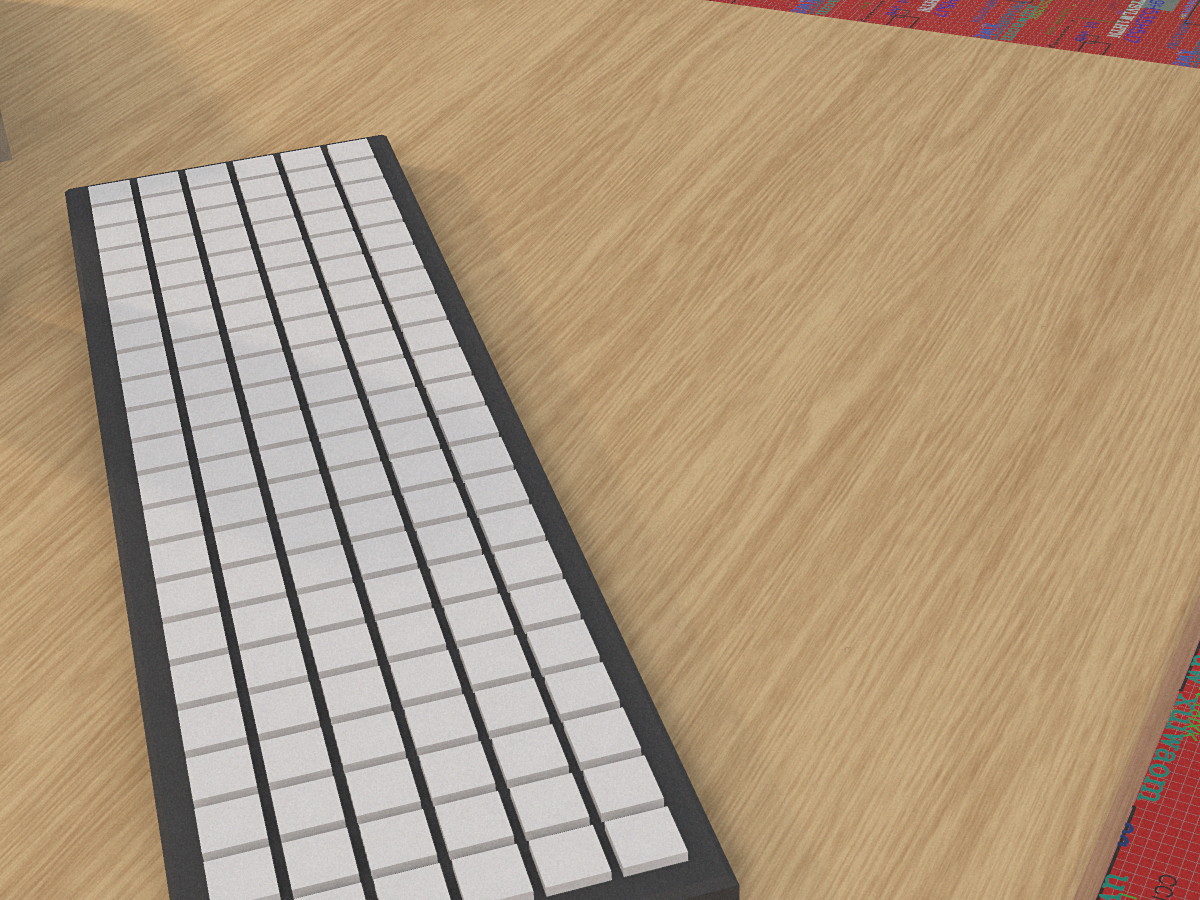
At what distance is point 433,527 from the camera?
0.589 m

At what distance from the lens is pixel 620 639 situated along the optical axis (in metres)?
0.549

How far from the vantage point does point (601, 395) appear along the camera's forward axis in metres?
0.674

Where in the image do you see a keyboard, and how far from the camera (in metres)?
(355,562), 0.583 metres

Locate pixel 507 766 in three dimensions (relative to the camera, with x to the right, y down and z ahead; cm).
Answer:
(-2.3, 7.9, 50.4)

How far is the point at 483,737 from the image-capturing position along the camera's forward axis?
0.518 m

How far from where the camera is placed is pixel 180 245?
0.743 m

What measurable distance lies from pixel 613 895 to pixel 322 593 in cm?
14.1

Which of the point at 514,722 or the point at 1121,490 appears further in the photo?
the point at 1121,490

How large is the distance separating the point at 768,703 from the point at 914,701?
0.129 ft

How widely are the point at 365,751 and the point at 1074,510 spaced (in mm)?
232

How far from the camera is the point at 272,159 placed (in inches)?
31.42

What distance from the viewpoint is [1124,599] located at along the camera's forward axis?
571mm

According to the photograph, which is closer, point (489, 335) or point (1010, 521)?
point (1010, 521)

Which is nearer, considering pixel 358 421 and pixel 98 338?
pixel 358 421

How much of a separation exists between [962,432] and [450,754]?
0.725 feet

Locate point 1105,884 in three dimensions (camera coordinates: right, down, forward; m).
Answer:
(0.350, 0.301, 1.390)

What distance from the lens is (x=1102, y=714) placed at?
533 mm
